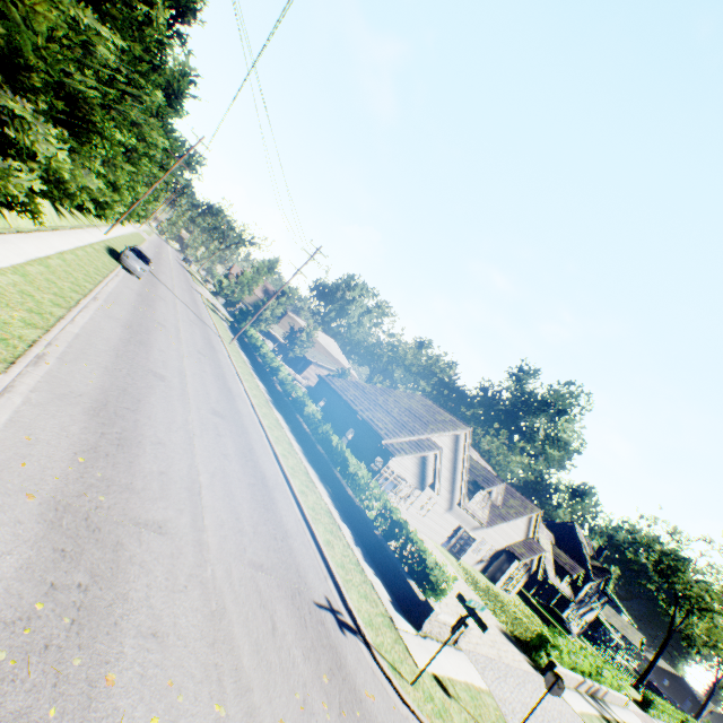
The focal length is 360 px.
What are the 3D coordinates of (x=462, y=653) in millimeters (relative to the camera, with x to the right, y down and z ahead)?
(3549, 10249, 12688)

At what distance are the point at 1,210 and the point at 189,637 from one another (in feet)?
56.6

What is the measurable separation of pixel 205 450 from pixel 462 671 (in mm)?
10640

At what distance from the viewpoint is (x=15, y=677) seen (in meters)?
3.55

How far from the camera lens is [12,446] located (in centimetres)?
584

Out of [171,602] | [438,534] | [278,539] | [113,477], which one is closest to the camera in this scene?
[171,602]

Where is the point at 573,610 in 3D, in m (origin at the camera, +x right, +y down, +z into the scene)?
(26.82, 31.55, 45.78)

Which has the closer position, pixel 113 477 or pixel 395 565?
pixel 113 477

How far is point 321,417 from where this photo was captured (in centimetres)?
2439

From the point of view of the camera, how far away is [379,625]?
32.2 ft

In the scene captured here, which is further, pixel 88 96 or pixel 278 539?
pixel 88 96

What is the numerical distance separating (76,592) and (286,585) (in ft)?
15.3

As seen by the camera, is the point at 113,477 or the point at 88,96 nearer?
the point at 113,477

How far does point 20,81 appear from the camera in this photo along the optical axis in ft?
27.4

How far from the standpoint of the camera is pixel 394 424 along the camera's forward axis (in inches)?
916

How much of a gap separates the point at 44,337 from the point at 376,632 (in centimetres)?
1140

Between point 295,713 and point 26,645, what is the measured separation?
3.95 m

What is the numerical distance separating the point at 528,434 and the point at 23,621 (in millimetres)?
84965

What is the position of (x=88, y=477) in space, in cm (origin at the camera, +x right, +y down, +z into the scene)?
(-491, 208, 650)

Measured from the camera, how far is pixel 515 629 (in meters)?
22.5

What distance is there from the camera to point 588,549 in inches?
1969

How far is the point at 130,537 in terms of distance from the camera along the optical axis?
6.09 m

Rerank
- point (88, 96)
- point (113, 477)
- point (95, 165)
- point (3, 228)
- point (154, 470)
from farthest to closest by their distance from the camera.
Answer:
point (95, 165) → point (3, 228) → point (88, 96) → point (154, 470) → point (113, 477)
